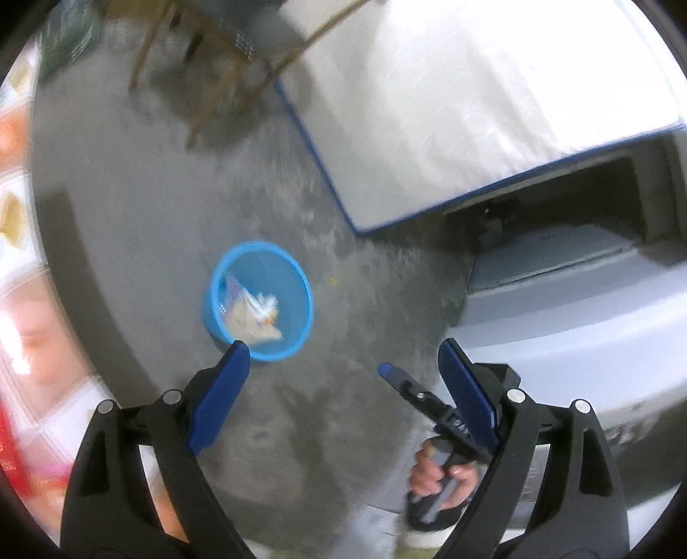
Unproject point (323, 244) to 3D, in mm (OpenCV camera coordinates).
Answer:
(-85, -115, 1031)

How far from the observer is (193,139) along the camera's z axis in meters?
0.643

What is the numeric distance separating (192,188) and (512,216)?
167.20 inches

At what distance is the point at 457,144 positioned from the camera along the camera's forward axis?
0.830 meters

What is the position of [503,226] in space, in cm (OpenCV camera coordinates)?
(236.0, -70.2, 340.5)

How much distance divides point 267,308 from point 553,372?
1426mm

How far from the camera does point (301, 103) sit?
1.018 meters

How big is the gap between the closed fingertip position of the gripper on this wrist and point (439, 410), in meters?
0.164

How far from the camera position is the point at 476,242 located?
10.644ft

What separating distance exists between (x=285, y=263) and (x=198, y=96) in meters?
0.757

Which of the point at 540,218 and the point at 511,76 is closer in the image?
the point at 511,76

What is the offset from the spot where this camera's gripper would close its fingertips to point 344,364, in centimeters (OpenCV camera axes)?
(-0.2, 30.7, 82.4)

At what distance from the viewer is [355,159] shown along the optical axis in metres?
1.032

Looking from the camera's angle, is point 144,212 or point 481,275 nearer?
point 144,212

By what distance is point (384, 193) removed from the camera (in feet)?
3.417

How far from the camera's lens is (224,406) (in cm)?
8.6

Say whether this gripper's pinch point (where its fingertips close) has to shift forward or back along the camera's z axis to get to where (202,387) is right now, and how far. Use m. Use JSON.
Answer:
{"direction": "back", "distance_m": 0.052}

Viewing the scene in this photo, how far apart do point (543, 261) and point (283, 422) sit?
8.559 feet

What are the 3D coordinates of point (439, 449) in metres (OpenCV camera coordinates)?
(0.109, 0.203, 0.242)

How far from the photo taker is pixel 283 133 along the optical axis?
1.001 metres

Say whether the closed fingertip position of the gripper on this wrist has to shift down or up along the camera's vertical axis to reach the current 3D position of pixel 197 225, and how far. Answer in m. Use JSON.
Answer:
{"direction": "up", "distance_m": 0.171}

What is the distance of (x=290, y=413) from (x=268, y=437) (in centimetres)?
11.0

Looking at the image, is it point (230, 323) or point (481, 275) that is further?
point (481, 275)

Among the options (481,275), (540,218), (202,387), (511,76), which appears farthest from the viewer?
(540,218)

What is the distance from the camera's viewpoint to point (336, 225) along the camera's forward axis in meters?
1.119

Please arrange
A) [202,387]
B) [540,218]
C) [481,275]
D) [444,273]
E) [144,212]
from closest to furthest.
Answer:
1. [202,387]
2. [144,212]
3. [444,273]
4. [481,275]
5. [540,218]

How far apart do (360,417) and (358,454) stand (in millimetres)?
162
